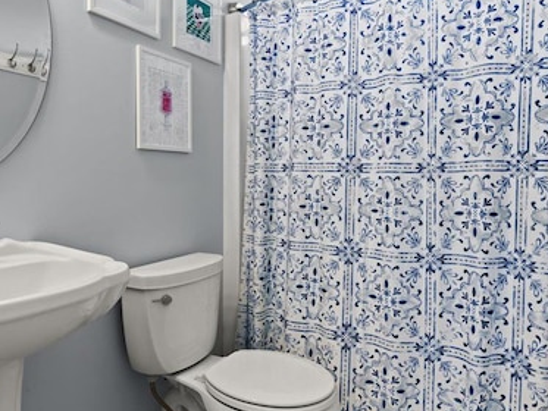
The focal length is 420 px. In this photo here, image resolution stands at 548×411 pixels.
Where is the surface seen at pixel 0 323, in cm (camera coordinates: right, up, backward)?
(-46, -20, -69)

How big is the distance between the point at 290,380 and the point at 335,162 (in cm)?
83

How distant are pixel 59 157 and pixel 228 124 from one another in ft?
2.98

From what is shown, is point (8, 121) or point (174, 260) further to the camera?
point (174, 260)

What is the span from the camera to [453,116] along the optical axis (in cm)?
152

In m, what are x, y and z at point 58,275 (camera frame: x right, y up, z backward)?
(-0.54, -0.17, -1.03)

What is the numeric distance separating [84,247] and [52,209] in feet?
0.56

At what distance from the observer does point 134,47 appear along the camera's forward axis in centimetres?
148

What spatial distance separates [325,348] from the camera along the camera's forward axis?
5.87 feet

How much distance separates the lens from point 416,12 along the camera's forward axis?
1.55 m

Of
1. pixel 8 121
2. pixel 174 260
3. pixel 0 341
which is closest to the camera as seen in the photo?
pixel 0 341

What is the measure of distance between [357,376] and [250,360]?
0.43 meters

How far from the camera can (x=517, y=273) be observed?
1.48 metres

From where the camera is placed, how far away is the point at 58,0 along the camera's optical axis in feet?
3.94

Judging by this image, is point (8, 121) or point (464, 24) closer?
point (8, 121)

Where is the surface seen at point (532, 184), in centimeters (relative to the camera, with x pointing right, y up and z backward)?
(82, 7, -143)

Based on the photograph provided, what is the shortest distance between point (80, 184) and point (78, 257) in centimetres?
36

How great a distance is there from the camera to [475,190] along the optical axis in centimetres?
151

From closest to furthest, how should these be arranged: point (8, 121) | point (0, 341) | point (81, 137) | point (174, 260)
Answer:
point (0, 341)
point (8, 121)
point (81, 137)
point (174, 260)

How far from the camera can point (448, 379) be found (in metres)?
1.60

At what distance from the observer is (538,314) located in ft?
4.79

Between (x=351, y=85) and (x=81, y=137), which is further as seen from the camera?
(x=351, y=85)

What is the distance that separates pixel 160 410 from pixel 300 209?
98 centimetres
